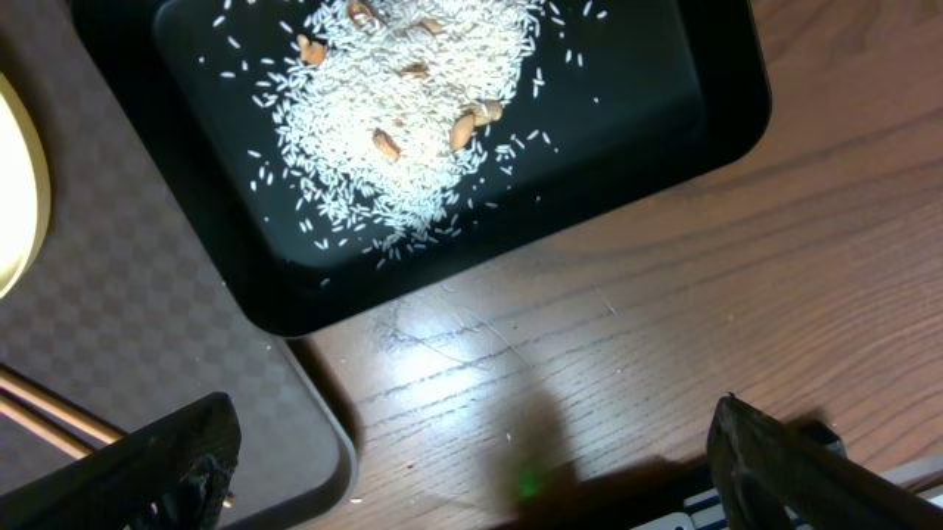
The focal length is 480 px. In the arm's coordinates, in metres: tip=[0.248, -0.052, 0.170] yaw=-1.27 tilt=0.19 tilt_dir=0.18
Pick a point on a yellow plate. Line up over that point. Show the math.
Yellow plate: pixel (24, 171)
Going straight down, the gripper lands at: (461, 255)
Error right in the picture: about -0.233 m
Error up in the picture: about 0.041 m
Picture right, in the arm's axes = (cos(yaw), sin(yaw)) = (cos(-1.27), sin(-1.27)) = (0.296, -0.955)
Picture up, in the arm's axes = (-sin(yaw), cos(yaw)) = (0.955, 0.296)
Move = error right * picture right + error up * picture up = -0.233 * (0.296, -0.955) + 0.041 * (0.955, 0.296) = (-0.030, 0.235) m
Target = tip + move = (0.248, -0.052) + (-0.030, 0.235) = (0.218, 0.183) m
Distance to move = sqrt((-0.030)^2 + 0.235^2) = 0.237 m
Already lined up (within 0.02 m)? 0.237 >= 0.02, so no
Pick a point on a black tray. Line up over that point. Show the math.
Black tray: pixel (672, 74)
Going straight down, the gripper lands at: (461, 255)
Error right in the picture: about 0.110 m
Error up in the picture: about 0.094 m
Picture right, in the arm's axes = (cos(yaw), sin(yaw)) = (cos(-1.27), sin(-1.27)) = (0.296, -0.955)
Picture up, in the arm's axes = (-sin(yaw), cos(yaw)) = (0.955, 0.296)
Move = error right * picture right + error up * picture up = 0.110 * (0.296, -0.955) + 0.094 * (0.955, 0.296) = (0.122, -0.077) m
Target = tip + move = (0.248, -0.052) + (0.122, -0.077) = (0.370, -0.129) m
Distance to move = sqrt(0.122^2 + (-0.077)^2) = 0.144 m
Already lined up (within 0.02 m)? 0.144 >= 0.02, so no
